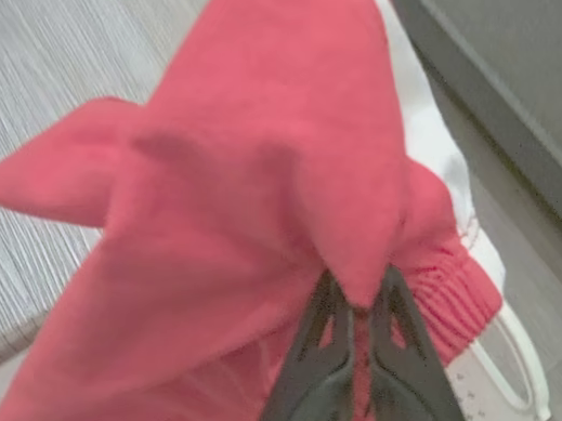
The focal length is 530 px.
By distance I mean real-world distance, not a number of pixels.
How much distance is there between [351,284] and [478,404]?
26.3 cm

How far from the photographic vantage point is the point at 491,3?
1.207 ft

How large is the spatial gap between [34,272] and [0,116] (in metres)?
0.153

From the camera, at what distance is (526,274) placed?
46.9cm

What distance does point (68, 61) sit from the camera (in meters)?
0.539

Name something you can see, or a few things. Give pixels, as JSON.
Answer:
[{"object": "red cloth", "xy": [207, 276]}]

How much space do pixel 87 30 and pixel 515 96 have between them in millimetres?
412

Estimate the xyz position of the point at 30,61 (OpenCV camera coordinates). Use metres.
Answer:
(-0.228, -0.139, 0.536)

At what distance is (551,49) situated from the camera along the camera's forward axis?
0.338 m

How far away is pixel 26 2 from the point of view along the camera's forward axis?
0.566 meters

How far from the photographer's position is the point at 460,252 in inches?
4.13

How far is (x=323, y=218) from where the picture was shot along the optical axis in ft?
0.293

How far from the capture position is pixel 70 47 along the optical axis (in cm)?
54.6

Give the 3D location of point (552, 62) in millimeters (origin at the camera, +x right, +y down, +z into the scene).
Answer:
(186, -104, 342)
